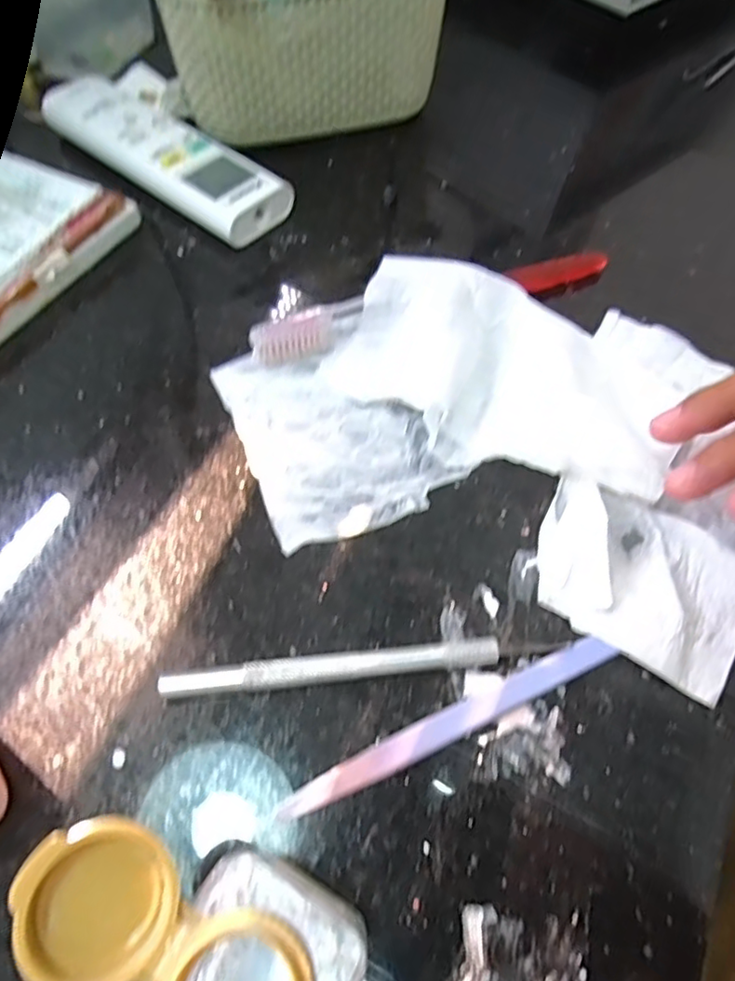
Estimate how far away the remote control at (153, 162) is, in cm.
35.3
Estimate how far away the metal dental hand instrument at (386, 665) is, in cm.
20.8
